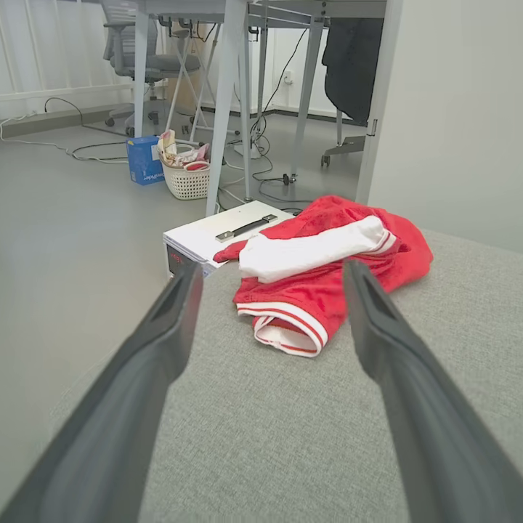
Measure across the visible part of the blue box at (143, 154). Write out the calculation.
Real size ~ 21.1 cm
Edge pixels: (141, 137), (148, 184)
Size in pixels = sqrt((148 - 141)**2 + (184 - 137)**2) = 48 px
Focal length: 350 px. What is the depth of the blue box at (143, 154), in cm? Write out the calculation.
Depth = focal length * real size / size in pixels = 350 * 21.1 / 48 = 153.9 cm
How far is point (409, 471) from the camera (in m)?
0.06
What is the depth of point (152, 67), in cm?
233.3
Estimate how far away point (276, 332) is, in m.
0.30
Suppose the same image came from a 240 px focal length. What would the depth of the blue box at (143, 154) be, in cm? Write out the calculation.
Depth = focal length * real size / size in pixels = 240 * 21.1 / 48 = 105.5 cm
